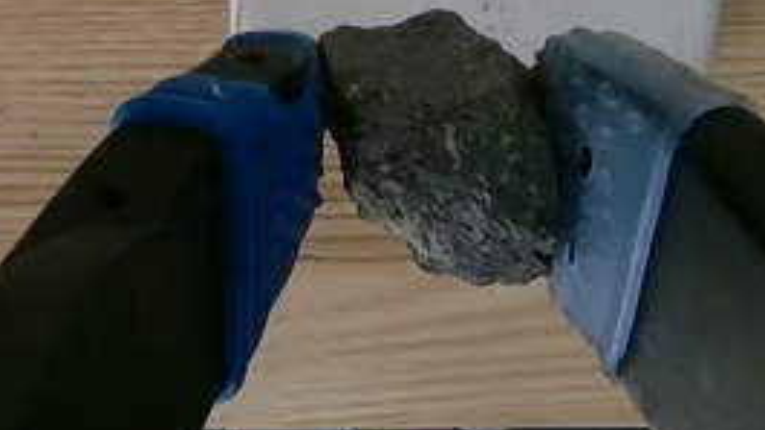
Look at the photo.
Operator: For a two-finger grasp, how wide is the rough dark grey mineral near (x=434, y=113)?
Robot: 0.023 m
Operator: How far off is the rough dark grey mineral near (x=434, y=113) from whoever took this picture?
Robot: 0.123 m
